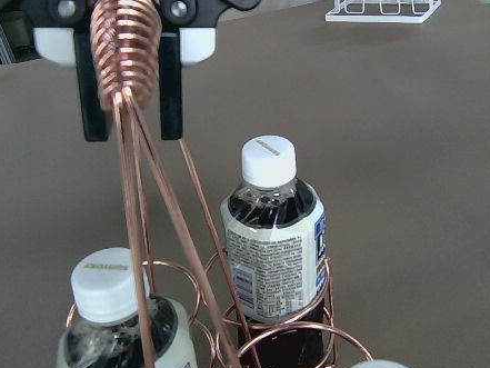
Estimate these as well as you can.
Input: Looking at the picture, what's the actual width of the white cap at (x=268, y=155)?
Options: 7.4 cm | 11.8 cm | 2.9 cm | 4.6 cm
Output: 2.9 cm
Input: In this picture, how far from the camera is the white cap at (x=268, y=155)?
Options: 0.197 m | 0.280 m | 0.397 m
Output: 0.280 m
